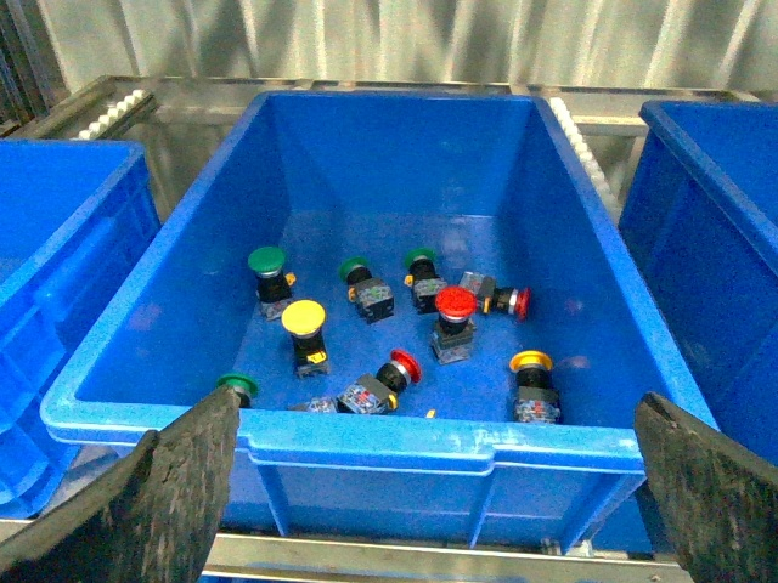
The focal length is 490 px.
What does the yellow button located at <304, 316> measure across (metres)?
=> Looks like 0.041 metres.
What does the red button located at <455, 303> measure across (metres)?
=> Looks like 0.039 metres.
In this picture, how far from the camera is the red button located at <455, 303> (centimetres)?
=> I'd estimate 47.3 centimetres.
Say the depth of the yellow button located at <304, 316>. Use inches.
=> Roughly 18.0 inches.
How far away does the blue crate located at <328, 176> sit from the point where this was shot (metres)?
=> 0.695 metres, roughly.
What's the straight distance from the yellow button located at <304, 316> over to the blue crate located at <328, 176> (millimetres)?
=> They're about 306 millimetres apart.
